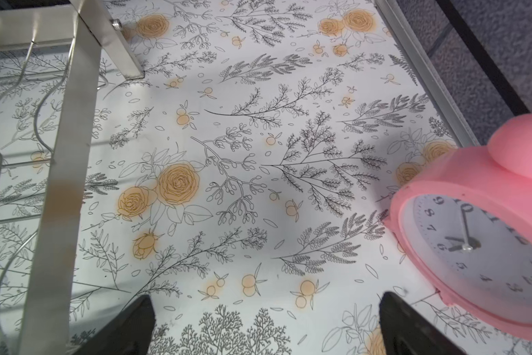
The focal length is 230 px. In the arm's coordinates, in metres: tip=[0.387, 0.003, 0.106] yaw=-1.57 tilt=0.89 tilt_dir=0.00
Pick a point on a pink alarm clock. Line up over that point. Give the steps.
Pink alarm clock: at (521, 190)
Where the gripper would land: (265, 297)
Offset right in the picture ~ 0.122 m
Offset up in the picture ~ 0.048 m
Picture right, in the arm's axes = (cos(yaw), sin(yaw)) = (cos(-1.57), sin(-1.57)) = (0.001, -1.000)
Picture up, in the arm's axes = (-sin(yaw), cos(yaw)) = (1.000, 0.001)
Move = offset right * picture right + offset up * picture up = 0.122 * (0.001, -1.000) + 0.048 * (1.000, 0.001) = (0.048, -0.122) m
Target = tip + move = (0.387, 0.003) + (0.048, -0.122) = (0.435, -0.119) m
Distance to move = sqrt(0.048**2 + (-0.122)**2) = 0.131 m
Already lined up (within 0.02 m)? 0.131 >= 0.02, so no
